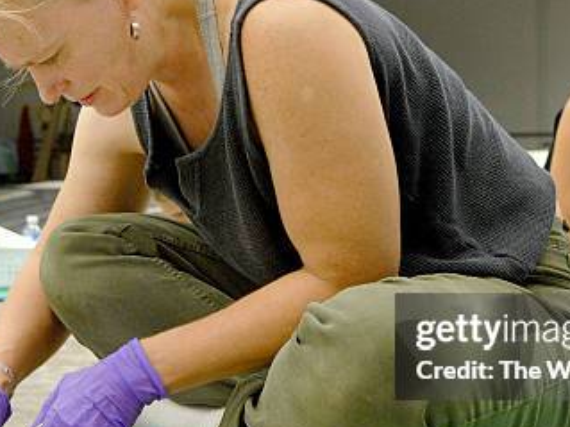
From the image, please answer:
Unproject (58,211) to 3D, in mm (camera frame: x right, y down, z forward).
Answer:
(-314, -2, 1877)

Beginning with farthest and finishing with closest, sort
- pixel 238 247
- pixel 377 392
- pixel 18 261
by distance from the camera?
1. pixel 18 261
2. pixel 238 247
3. pixel 377 392

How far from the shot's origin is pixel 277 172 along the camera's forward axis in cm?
143

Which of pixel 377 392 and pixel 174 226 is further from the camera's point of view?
pixel 174 226

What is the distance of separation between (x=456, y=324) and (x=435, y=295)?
4 cm

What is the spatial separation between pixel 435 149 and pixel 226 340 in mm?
316

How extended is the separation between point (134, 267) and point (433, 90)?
0.49 meters

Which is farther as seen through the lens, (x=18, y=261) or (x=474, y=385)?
(x=18, y=261)

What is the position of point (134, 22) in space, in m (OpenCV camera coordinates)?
(-0.16, -0.21, 1.48)

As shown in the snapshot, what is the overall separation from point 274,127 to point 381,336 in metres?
0.24

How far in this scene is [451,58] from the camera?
1171 centimetres

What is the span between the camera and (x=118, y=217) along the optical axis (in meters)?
1.81

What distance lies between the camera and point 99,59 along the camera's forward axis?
1.47m

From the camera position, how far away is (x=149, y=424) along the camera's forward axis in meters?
1.86

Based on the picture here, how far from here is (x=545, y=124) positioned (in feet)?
36.3

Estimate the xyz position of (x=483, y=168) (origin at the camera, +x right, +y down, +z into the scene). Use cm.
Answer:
(23, -5, 156)

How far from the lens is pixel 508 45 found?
1135 centimetres

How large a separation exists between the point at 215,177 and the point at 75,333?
15.2 inches

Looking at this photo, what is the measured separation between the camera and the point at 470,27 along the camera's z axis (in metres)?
11.6

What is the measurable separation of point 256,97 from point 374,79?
13 cm

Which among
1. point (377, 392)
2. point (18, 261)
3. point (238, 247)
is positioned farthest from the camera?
point (18, 261)

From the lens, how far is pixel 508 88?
11.3m
